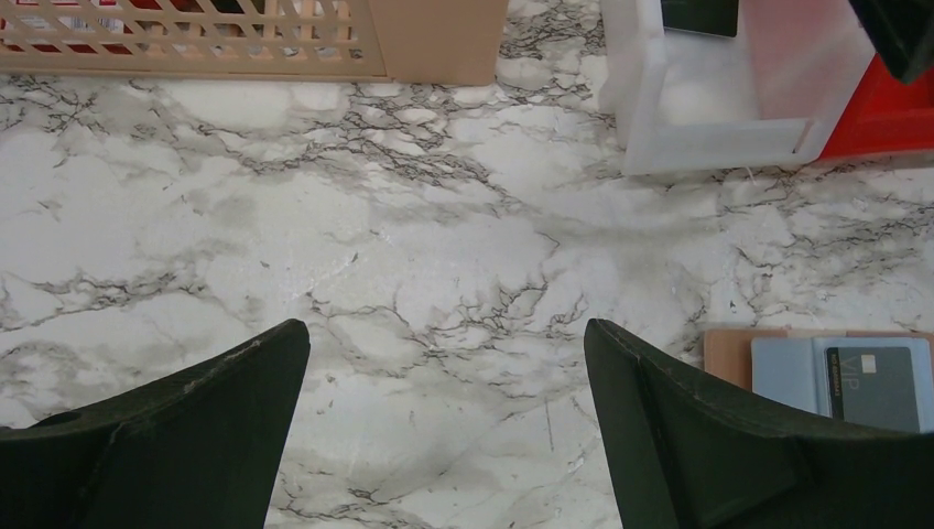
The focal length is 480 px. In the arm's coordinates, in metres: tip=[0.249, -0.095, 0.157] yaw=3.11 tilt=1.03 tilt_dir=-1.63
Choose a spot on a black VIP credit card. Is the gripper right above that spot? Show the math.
Black VIP credit card: pixel (870, 374)
Going straight down, the gripper lands at: (448, 338)
Gap right in the image ≈ 0.261 m
Gap up in the image ≈ -0.023 m
Image right, in the arm's axes = (cos(yaw), sin(yaw)) = (cos(3.11), sin(3.11)) = (-1.000, 0.032)
Image up, in the arm's axes = (-sin(yaw), cos(yaw)) = (-0.032, -1.000)
Move = gap right × image right + gap up × image up = 0.261 × (-1.000, 0.032) + (-0.023) × (-0.032, -1.000) = (-0.260, 0.031) m
Goal = tip + move = (0.249, -0.095) + (-0.260, 0.031) = (-0.011, -0.064) m
Distance to move = √((-0.260)² + 0.031²) = 0.262 m
Lined up (within 0.02 m)? 0.262 ≥ 0.02, so no
